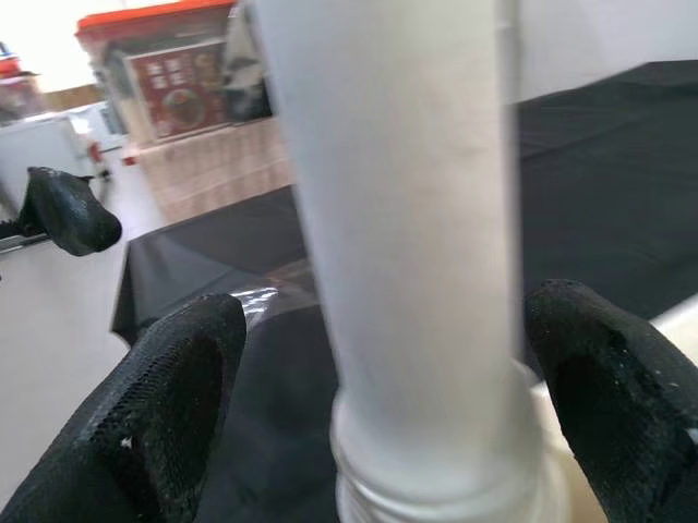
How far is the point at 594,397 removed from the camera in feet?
0.245

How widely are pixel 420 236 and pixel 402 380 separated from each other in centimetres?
3.1

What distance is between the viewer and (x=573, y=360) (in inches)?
3.15

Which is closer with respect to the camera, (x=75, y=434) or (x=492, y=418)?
(x=75, y=434)

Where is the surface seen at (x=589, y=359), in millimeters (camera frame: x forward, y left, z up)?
(76, -42, -18)

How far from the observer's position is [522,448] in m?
0.086

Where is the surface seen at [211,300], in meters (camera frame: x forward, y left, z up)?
(0.097, 0.030, -0.010)

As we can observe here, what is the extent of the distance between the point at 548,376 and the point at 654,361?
2.4cm

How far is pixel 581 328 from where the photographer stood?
79 mm

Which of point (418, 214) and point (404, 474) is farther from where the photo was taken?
point (404, 474)

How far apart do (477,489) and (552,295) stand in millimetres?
41

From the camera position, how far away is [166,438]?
2.60 inches

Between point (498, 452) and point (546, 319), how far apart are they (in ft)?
0.092

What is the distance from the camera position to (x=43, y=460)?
6.3 centimetres

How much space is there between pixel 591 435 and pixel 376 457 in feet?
0.133

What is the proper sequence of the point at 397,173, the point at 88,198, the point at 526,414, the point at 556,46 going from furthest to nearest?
the point at 556,46, the point at 88,198, the point at 526,414, the point at 397,173

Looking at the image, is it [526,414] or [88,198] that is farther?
[88,198]

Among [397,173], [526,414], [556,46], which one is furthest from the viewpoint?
[556,46]

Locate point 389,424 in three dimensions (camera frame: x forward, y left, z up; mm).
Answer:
(87, -8, -33)

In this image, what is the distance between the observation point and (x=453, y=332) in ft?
0.252

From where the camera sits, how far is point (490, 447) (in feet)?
0.281

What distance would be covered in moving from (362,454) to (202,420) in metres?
0.035

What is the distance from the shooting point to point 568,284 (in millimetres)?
90
